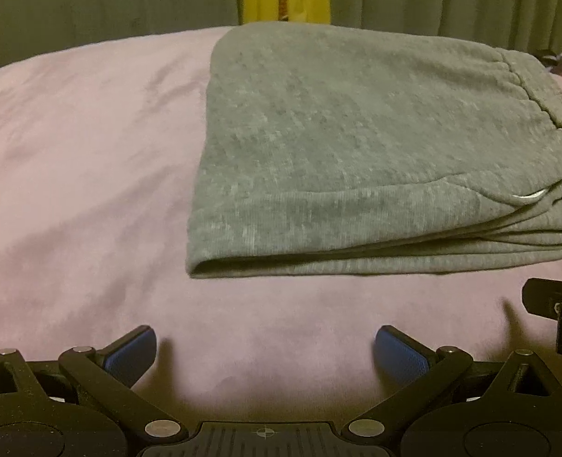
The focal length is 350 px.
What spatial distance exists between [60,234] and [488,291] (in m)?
0.28

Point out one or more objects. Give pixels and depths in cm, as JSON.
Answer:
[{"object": "pink bed cover", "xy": [31, 169], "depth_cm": 25.3}]

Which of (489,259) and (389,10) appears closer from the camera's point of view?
(489,259)

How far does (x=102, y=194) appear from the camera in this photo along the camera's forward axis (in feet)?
0.75

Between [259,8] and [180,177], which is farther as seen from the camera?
[259,8]

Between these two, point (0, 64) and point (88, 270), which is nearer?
point (88, 270)

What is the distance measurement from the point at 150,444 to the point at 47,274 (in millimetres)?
178

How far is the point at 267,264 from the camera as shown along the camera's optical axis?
190mm

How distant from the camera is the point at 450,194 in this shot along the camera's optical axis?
17.0cm

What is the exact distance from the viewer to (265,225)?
177 mm

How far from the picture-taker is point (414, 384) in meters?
0.08

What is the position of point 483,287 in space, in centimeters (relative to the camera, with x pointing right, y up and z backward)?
(12.3, -3.3, -18.4)

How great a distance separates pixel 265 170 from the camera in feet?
0.61

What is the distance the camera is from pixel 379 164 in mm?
183

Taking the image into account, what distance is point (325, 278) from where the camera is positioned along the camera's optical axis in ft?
0.61

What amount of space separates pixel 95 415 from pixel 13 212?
244mm

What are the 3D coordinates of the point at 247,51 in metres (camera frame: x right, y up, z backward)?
(-0.024, 0.135, -0.240)

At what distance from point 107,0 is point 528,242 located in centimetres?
135.2
